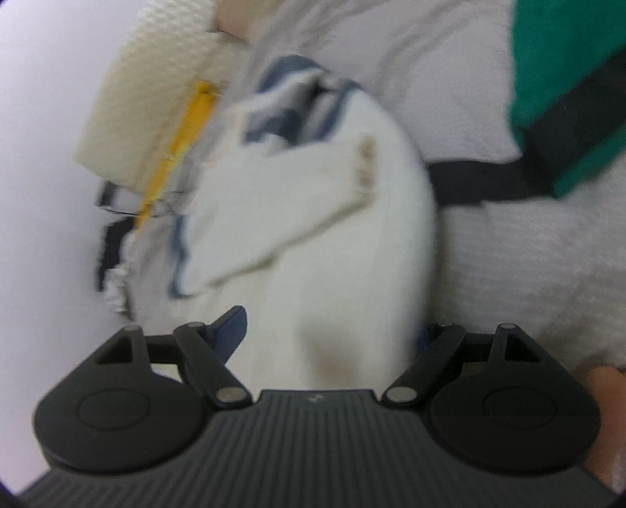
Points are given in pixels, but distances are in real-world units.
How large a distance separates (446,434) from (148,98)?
124.7 centimetres

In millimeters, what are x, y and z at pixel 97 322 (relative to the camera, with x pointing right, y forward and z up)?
(-1041, 1032, -375)

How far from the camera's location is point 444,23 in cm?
21.4

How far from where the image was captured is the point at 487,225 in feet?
0.471

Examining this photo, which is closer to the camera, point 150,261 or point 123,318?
point 150,261

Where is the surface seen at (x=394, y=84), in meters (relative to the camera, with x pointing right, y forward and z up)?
(0.074, 0.243, 0.153)

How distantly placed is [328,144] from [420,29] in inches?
7.15

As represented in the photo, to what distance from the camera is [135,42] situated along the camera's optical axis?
0.730m

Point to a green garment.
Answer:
(563, 90)

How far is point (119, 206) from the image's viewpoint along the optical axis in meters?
1.217

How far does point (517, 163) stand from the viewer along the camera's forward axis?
0.439ft

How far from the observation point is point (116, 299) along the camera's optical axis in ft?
3.422

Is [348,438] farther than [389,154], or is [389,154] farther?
[389,154]

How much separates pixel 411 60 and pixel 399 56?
23 mm

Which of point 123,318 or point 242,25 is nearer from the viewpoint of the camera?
point 242,25

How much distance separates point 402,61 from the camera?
243 mm

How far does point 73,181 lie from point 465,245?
1.597 m

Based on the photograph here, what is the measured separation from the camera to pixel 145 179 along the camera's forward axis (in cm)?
108.8
